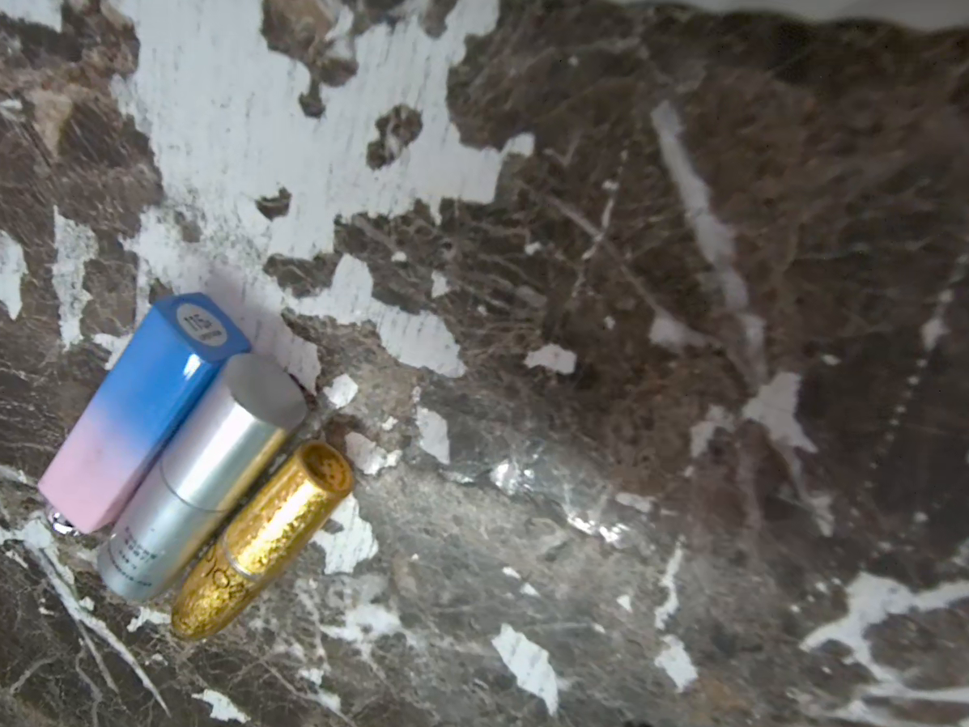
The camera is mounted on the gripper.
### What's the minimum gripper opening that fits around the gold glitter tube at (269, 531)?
Something like 1.8 cm.

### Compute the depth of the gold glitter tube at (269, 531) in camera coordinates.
Close to 13.9 cm.

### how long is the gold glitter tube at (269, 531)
7.1 cm.

